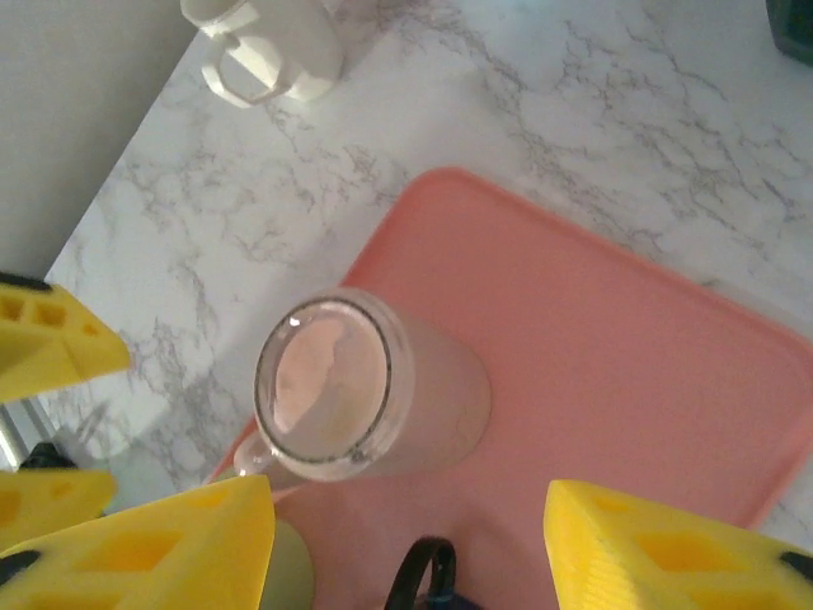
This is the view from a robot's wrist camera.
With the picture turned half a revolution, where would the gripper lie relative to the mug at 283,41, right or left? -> Left
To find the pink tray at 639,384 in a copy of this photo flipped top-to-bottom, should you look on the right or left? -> Right
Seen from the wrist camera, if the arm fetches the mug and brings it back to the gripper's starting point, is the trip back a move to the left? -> No
